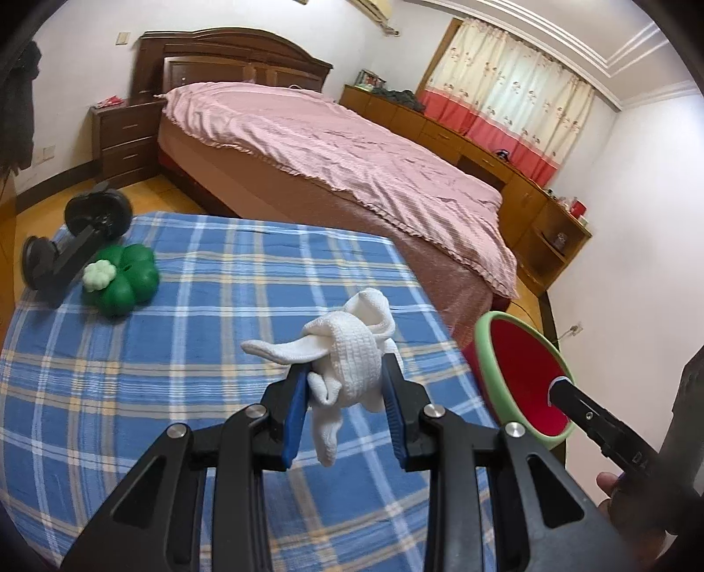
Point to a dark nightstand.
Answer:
(124, 141)

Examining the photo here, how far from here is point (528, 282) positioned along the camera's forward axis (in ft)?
6.924

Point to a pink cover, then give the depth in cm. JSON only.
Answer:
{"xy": [343, 154], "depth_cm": 94.3}

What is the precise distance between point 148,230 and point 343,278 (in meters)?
0.277

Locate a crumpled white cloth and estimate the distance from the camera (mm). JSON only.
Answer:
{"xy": [352, 351], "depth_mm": 106}

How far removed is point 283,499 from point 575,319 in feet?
6.517

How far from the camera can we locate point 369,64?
269.7cm

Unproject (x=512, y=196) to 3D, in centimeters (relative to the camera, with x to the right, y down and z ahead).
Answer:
(174.1, -100.1, 237.1)

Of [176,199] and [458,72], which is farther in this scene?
[458,72]

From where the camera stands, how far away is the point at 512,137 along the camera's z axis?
92.32 inches

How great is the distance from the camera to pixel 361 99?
2.721 meters

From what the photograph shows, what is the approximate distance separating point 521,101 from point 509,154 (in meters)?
0.732

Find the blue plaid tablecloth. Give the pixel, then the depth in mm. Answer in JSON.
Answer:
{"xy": [176, 374], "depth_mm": 187}

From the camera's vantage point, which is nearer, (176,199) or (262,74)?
(176,199)

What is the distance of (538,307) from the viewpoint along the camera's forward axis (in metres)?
1.939

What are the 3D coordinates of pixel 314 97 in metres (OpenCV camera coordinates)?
(-0.309, -1.746, 1.973)

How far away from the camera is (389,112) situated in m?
2.661

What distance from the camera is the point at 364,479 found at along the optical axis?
182mm

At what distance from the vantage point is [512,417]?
0.249 meters

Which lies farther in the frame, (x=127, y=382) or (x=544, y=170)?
(x=544, y=170)

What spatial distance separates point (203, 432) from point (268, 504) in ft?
0.444
